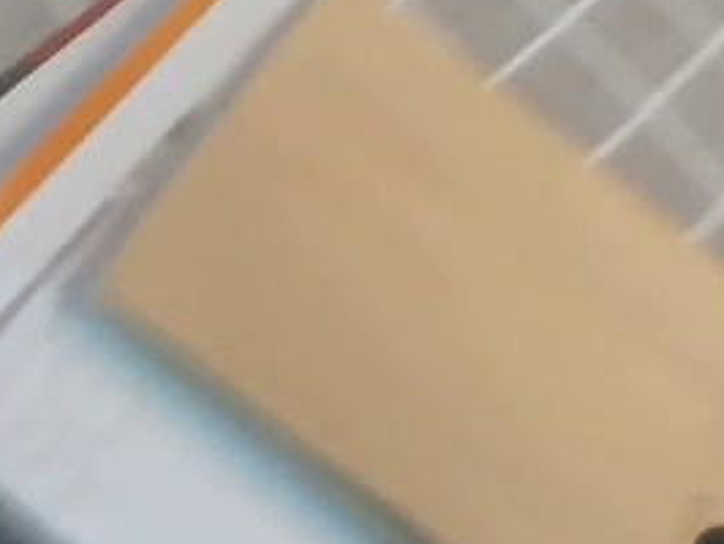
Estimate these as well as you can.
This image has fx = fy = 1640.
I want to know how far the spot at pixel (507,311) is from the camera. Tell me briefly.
The camera sees the spot at pixel (507,311) at a depth of 42.9 cm.
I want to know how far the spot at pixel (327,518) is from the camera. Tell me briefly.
The camera sees the spot at pixel (327,518) at a depth of 39.1 cm.
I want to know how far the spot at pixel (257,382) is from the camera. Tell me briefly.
The camera sees the spot at pixel (257,382) at a depth of 38.7 cm.
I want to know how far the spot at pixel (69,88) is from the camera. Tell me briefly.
The camera sees the spot at pixel (69,88) at a depth of 43.8 cm.
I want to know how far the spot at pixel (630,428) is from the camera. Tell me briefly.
The camera sees the spot at pixel (630,428) at a depth of 43.0 cm.
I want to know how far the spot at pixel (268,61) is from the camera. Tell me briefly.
The camera sees the spot at pixel (268,61) at a depth of 43.6 cm.
